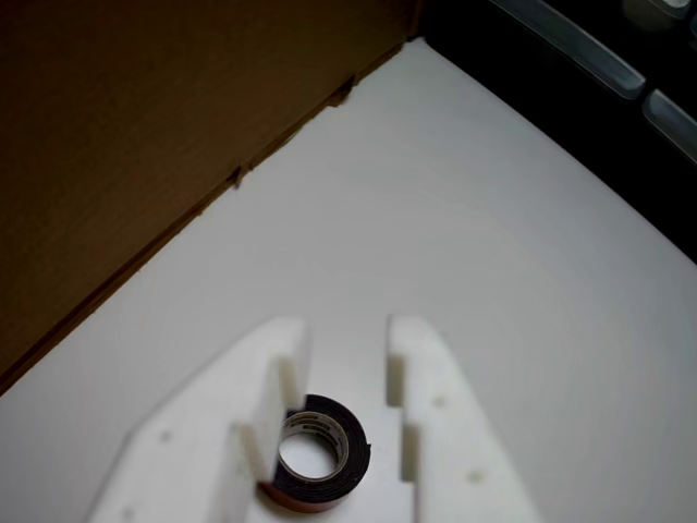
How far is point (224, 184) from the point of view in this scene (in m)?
0.277

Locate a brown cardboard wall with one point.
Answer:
[132, 163]

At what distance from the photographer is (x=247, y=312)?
0.796 ft

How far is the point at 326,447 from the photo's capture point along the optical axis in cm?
21.8

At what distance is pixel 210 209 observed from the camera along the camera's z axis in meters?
0.269

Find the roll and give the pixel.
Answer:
[349, 445]
